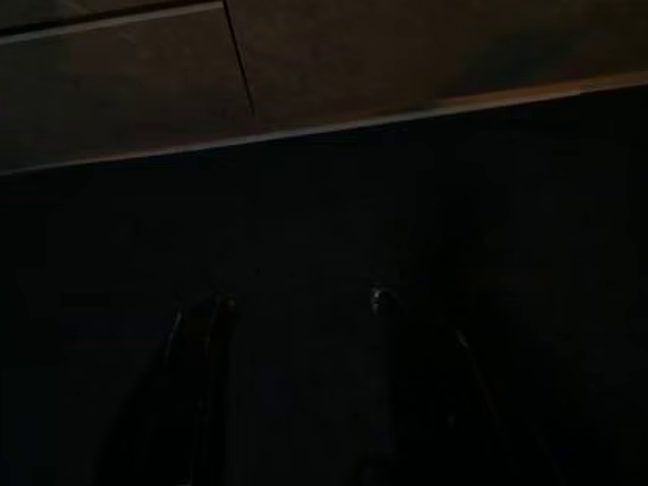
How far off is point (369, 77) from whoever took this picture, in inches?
About 22.7 inches.

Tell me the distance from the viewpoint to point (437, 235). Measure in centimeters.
About 73.3 centimeters.

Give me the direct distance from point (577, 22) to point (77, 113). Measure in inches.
About 17.5 inches.

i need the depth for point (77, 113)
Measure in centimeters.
About 55.8 centimeters.

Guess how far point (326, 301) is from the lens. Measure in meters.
About 0.724 meters.

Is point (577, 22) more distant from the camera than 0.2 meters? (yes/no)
Yes.

